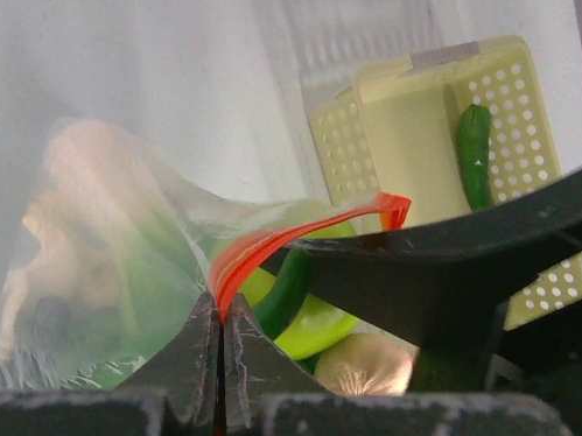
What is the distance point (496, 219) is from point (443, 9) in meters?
0.478

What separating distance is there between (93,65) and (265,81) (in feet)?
0.490

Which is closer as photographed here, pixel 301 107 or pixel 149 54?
pixel 149 54

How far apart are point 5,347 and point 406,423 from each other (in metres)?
0.370

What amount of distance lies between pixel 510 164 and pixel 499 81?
8.4 centimetres

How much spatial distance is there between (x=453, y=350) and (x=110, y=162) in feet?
0.942

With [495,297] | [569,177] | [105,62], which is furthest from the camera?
[105,62]

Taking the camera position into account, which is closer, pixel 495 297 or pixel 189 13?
pixel 495 297

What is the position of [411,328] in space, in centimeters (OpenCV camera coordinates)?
(4.6, 4.3, 20.2)

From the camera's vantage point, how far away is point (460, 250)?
16.3 centimetres

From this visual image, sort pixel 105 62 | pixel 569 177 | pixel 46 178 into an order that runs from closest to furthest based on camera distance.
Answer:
1. pixel 569 177
2. pixel 46 178
3. pixel 105 62

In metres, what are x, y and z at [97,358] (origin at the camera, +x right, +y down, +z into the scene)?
(-0.142, 0.103, 0.349)

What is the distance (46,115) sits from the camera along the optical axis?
1.176ft

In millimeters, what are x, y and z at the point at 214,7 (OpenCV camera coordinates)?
(-68, -182, 436)

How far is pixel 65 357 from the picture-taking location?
34.3 cm

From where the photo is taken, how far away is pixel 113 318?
0.355 m

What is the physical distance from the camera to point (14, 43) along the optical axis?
35.1cm

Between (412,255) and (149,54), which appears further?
(149,54)

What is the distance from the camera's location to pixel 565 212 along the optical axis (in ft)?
0.470

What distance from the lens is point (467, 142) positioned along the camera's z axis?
53.5cm

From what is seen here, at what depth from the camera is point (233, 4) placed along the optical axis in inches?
17.55

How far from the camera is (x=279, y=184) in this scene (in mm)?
451

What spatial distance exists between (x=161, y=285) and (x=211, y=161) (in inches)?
4.62
